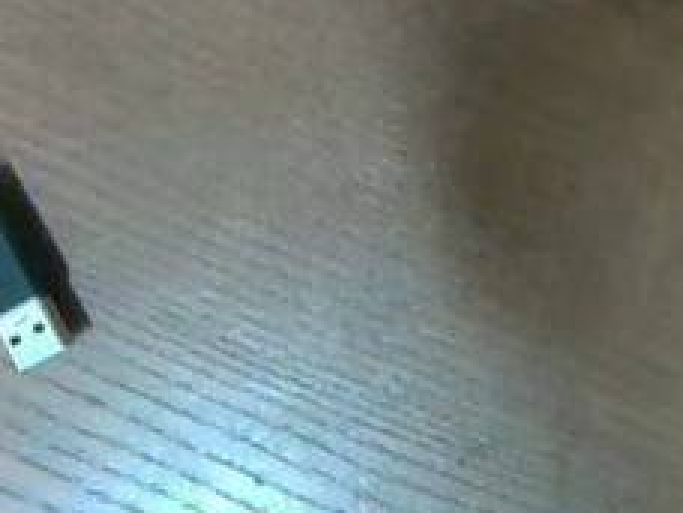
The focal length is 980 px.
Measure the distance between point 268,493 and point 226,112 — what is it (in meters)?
0.086

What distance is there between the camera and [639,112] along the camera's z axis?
220 mm

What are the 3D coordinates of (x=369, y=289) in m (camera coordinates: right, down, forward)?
(0.007, 0.008, 0.227)

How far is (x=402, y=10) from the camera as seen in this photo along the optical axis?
0.735ft

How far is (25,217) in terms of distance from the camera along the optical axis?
0.232 metres

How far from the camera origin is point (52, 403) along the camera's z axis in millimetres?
233

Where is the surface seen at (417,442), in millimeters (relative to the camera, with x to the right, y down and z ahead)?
(18, 43, 227)

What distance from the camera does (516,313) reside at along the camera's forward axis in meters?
0.224

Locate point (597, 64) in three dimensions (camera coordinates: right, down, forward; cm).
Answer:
(5.9, -4.5, 22.0)

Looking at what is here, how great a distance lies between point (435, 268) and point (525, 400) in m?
0.037

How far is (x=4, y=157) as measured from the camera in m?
0.232

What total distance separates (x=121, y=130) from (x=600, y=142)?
10.6 centimetres

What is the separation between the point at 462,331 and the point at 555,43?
0.229 feet

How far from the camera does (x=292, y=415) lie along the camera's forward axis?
229mm

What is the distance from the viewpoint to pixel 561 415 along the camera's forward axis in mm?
224

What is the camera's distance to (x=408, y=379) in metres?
0.226

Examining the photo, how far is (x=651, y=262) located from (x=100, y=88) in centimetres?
12.9
